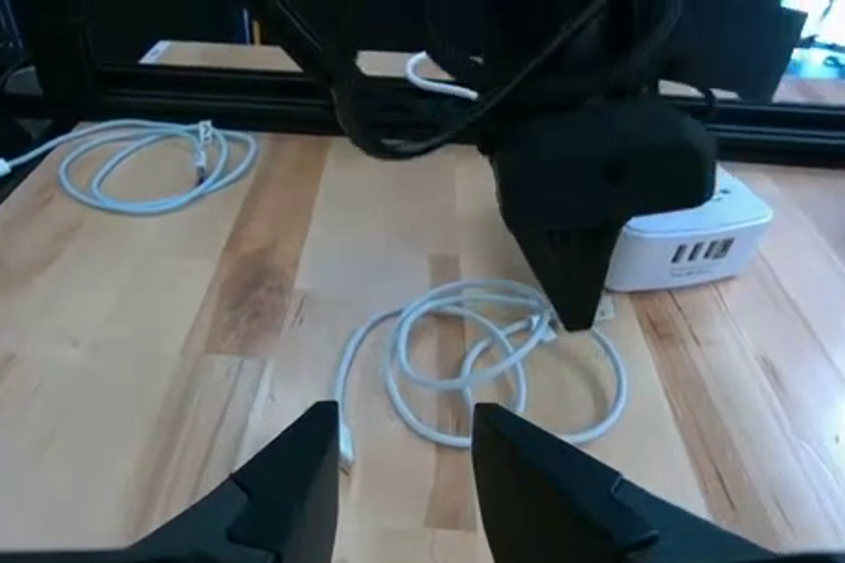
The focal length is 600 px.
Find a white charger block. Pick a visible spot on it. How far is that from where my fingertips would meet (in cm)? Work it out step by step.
Where the fingertips would meet: pixel (422, 428), depth ~ 10.9 cm
White charger block: pixel (687, 247), depth ~ 31.2 cm
Forward = object depth - fingertip depth = 31.2 - 10.9 = 20.3 cm
Right of the fingertips ~ 15.9 cm
Down from the fingertips ~ -6.0 cm
Total distance = sqrt(forward**2 + right**2 + down**2) = sqrt(20.3**2 + 15.9**2 + (-6.0)**2) = 26.5 cm
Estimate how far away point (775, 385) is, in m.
0.284
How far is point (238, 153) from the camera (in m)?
0.435
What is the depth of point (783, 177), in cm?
43.0
